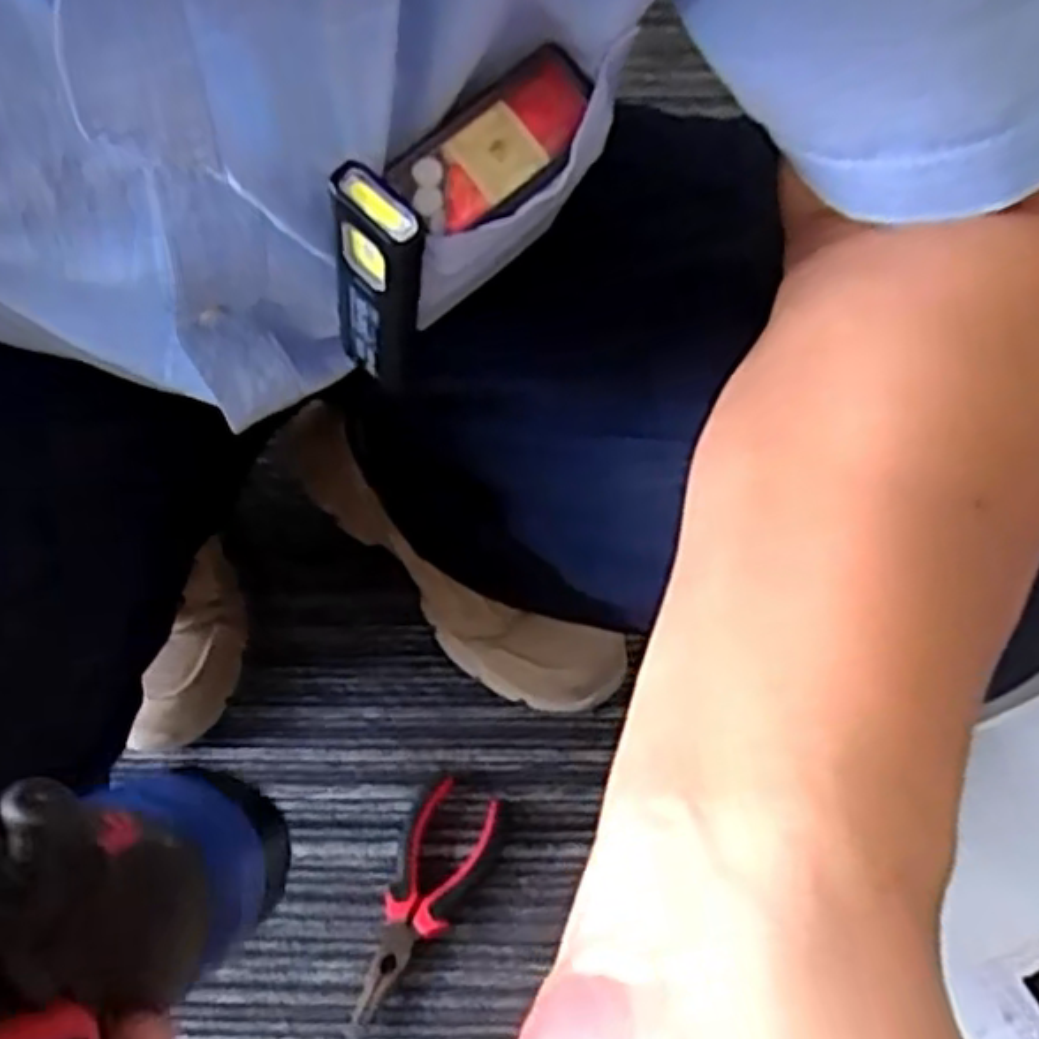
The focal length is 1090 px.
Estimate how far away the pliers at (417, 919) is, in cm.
63.1
